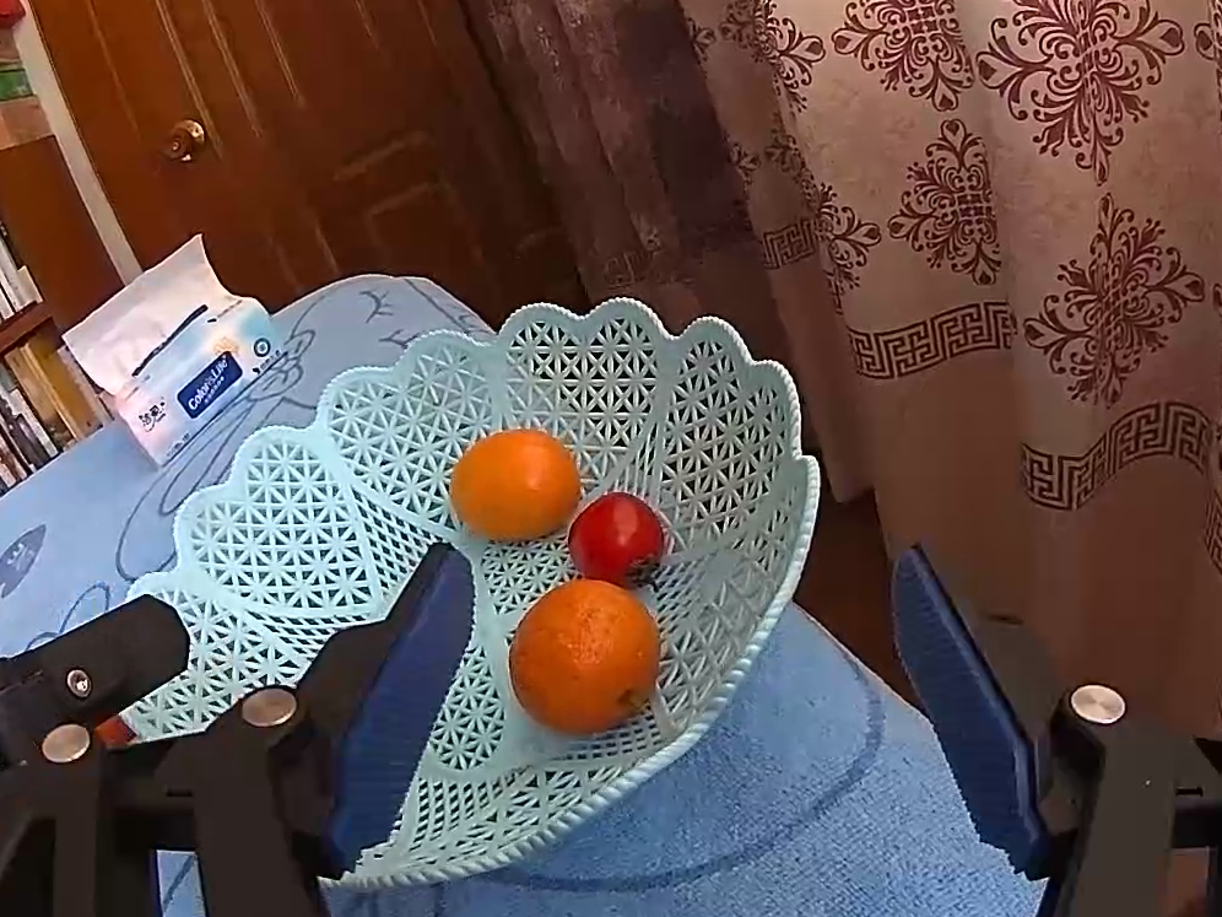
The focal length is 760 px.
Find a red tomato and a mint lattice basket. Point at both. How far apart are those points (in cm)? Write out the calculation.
Red tomato: at (612, 537), depth ≈ 21.4 cm
Mint lattice basket: at (319, 521), depth ≈ 25.5 cm
Offset across the image ≈ 11.5 cm
Depth offset = 25.5 - 21.4 = 4.1 cm
Total distance = sqrt(offset across the image^2 + depth offset^2) = sqrt(11.5^2 + 4.1^2) = 12.2 cm
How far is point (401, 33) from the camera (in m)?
1.144
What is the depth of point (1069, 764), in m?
0.066
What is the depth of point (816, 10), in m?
0.513
